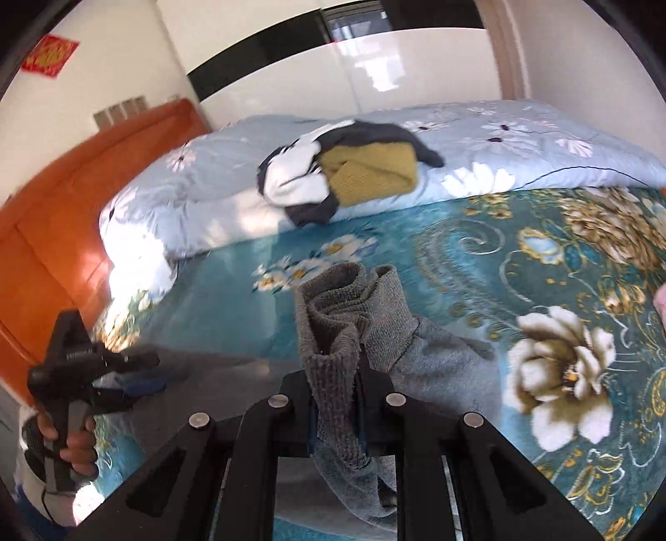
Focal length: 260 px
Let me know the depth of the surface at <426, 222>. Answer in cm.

The surface at <426, 222> appears at a camera distance of 40.2 centimeters.

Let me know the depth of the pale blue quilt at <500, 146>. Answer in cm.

The pale blue quilt at <500, 146> appears at a camera distance of 40.7 centimeters.

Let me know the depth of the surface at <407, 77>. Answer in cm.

The surface at <407, 77> appears at a camera distance of 118.8 centimeters.

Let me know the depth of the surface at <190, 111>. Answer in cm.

The surface at <190, 111> appears at a camera distance of 115.0 centimeters.

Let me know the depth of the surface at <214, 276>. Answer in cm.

The surface at <214, 276> appears at a camera distance of 51.5 centimeters.

